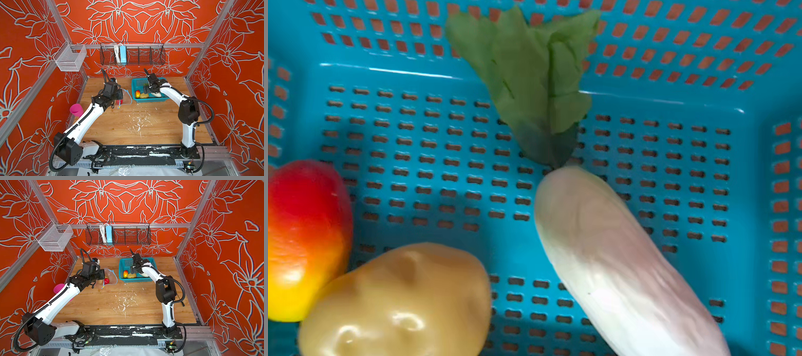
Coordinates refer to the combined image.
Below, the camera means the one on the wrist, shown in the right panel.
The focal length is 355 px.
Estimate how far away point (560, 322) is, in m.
0.21
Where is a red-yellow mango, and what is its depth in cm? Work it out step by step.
Position in the image: (296, 237)
Opposite edges: (294, 322), (305, 160)
Apparent span = sqrt((305 - 294)**2 + (322 - 160)**2) = 162 px
True span ~ 7.8 cm
Depth = focal length * true span / apparent span = 355 * 7.8 / 162 = 17.1 cm
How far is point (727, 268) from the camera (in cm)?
21.7
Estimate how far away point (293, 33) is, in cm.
19.8
